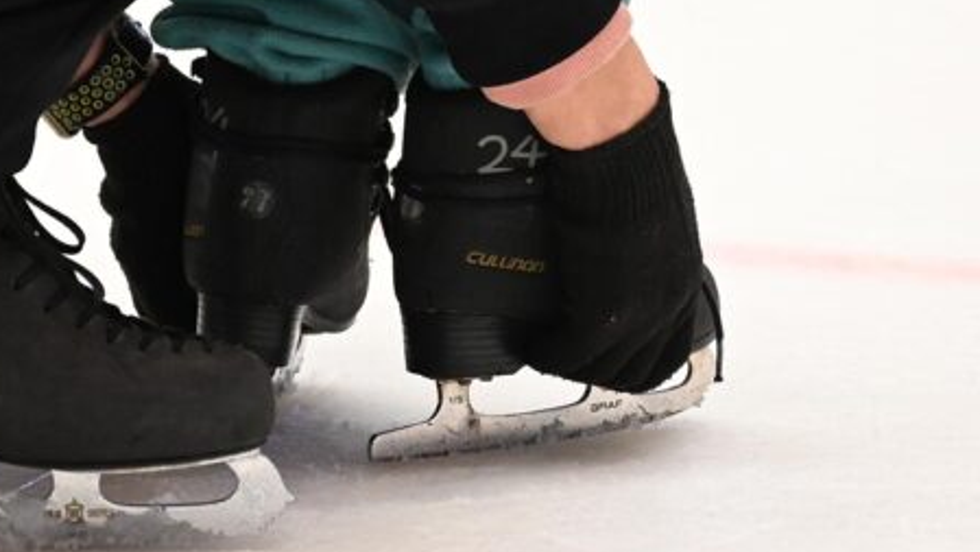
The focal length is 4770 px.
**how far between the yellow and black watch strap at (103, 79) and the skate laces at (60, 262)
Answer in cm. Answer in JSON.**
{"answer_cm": 25}

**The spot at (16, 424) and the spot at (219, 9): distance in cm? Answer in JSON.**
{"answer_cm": 33}

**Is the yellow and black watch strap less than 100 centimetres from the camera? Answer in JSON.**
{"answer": false}

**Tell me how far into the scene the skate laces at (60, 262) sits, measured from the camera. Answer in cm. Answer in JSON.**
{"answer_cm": 216}

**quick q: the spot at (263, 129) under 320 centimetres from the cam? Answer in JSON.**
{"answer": true}

